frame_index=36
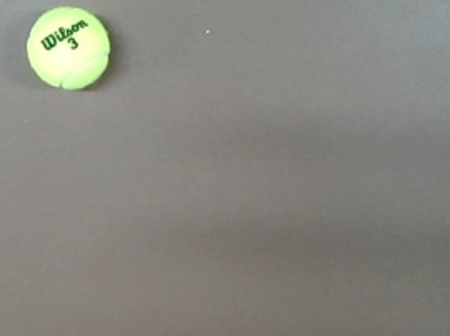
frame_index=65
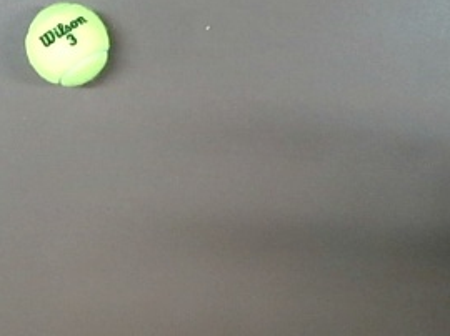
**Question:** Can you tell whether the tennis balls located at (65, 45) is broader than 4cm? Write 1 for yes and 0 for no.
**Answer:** 1

